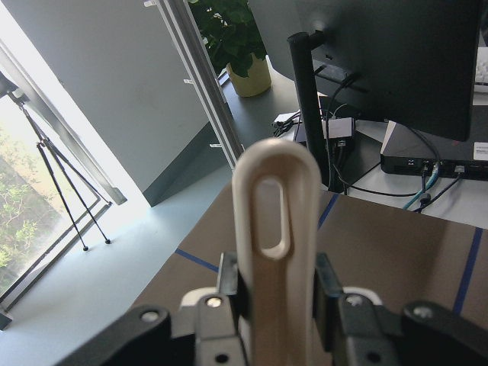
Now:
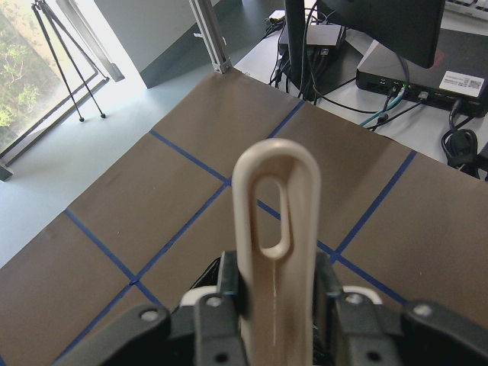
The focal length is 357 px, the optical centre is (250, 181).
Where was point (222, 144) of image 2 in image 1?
hidden
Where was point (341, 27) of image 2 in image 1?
[351, 118]
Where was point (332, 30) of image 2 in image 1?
[344, 123]
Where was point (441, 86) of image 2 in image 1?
[475, 157]
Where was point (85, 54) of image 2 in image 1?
[87, 183]
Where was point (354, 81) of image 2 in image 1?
[378, 168]
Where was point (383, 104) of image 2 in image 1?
[421, 185]
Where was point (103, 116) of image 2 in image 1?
[107, 242]
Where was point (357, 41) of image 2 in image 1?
[369, 130]
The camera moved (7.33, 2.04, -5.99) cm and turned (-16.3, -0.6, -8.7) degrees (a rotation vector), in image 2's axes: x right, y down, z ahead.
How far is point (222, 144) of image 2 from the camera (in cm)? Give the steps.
Match in image 1: hidden, so can't triangulate
Depth by eye ≈ 70.7 cm
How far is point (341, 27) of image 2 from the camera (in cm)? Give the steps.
Match in image 1: (351, 118)
Lens distortion: small
Corrected for the turn = (351, 118) rotated by (16.3, 0.6, 8.7) degrees = (382, 23)
Parallax in x = 382 - 341 = 41 px
Pixels from centre = 382 - 250 = 132 px
Depth = (focal length * move right - pixels from centre * move ahead) / parallax = (357 * 7.33 - 132 * (-5.99)) / 41 = (2616.81 - (-790.68)) / 41 = 3407.49 / 41 = 83.1 cm
